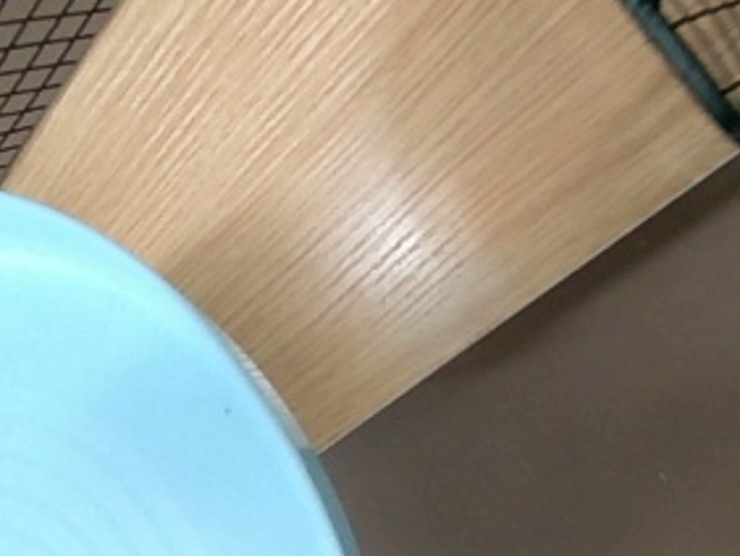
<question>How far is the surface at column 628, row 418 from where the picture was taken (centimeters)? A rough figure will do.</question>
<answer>Roughly 45 centimeters from the viewpoint.</answer>
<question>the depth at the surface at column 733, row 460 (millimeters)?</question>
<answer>Somewhere near 428 millimeters.</answer>
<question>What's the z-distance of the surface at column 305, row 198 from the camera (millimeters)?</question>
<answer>Around 311 millimeters.</answer>
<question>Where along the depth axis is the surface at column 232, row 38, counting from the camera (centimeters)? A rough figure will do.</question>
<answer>About 31 centimeters from the camera.</answer>
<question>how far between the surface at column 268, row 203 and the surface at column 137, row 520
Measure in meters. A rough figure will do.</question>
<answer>Somewhere around 0.16 meters.</answer>
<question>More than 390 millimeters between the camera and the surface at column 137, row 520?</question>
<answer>No</answer>
